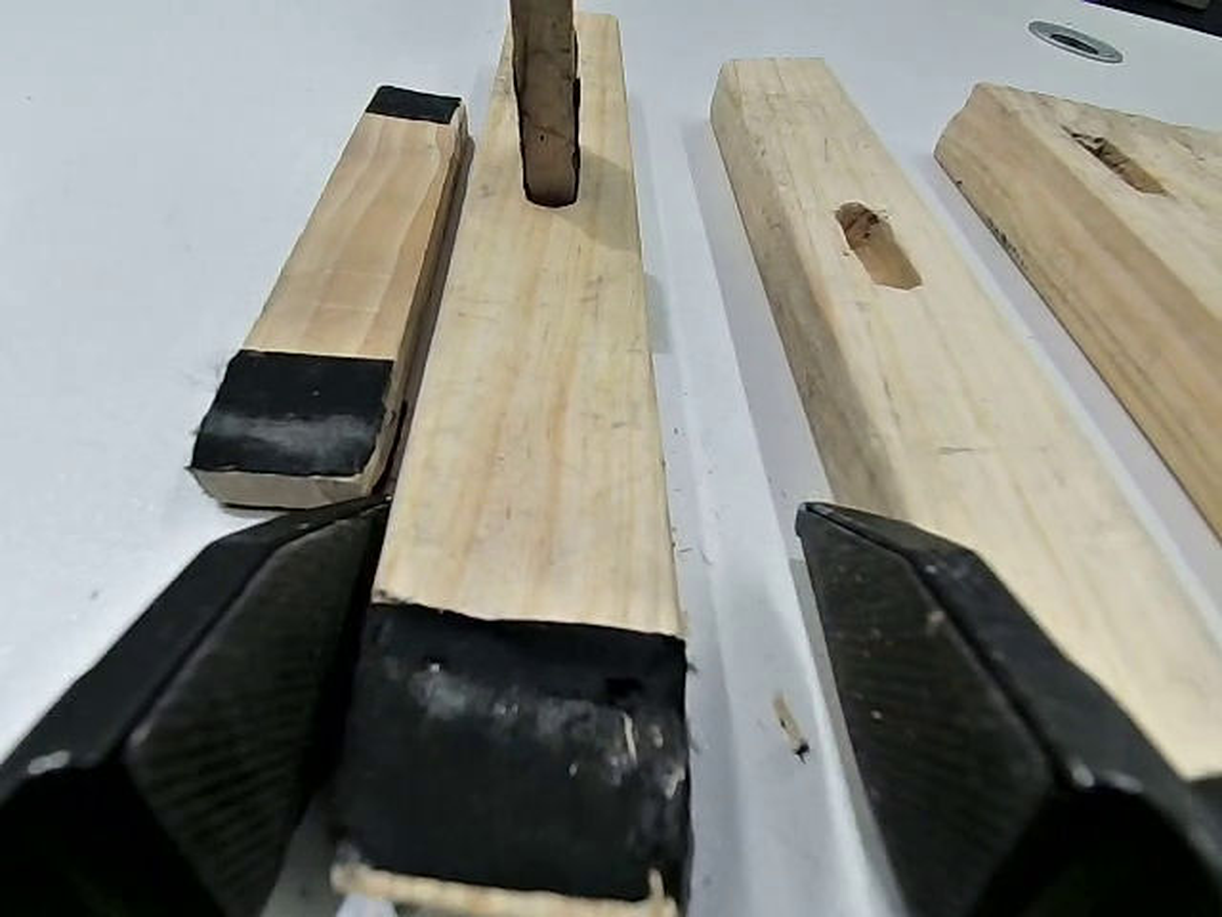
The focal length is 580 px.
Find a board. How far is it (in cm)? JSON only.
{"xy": [298, 428], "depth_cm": 9.6}
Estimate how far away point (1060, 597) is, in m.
0.083
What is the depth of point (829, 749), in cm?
8.8
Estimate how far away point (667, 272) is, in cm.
15.2
